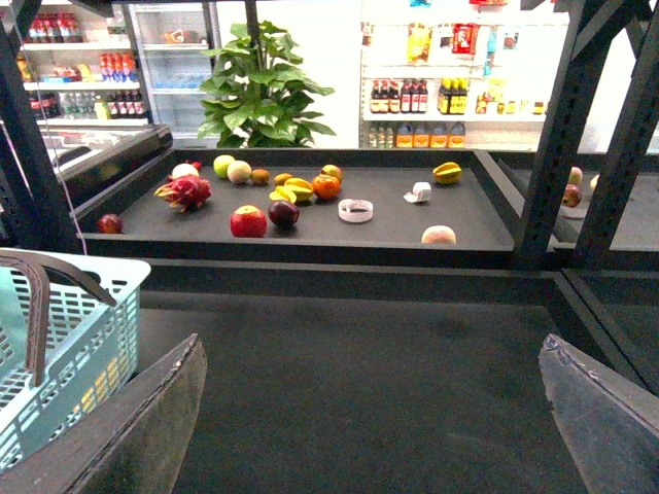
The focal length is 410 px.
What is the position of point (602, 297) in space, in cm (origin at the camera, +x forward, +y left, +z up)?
(80.6, -54.1, -9.2)

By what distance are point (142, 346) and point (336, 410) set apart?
1.228 ft

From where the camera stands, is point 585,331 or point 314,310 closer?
point 585,331

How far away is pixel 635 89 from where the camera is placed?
0.670 meters

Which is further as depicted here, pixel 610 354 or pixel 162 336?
pixel 162 336

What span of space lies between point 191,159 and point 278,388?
1.218m

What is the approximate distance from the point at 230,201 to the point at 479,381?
0.925 meters

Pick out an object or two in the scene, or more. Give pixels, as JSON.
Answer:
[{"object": "basket", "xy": [71, 329]}]

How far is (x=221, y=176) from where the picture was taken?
1.490m

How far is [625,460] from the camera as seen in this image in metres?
0.073

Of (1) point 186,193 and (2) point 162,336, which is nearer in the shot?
(2) point 162,336

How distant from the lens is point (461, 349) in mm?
714

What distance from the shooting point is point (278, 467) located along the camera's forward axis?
535 millimetres

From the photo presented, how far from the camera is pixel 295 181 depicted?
1317 millimetres

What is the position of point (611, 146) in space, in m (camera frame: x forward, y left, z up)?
(0.730, -0.506, 0.189)

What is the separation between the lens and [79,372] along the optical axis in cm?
44.9

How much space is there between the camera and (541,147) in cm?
72.3

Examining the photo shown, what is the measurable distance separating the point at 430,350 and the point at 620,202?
44.9cm
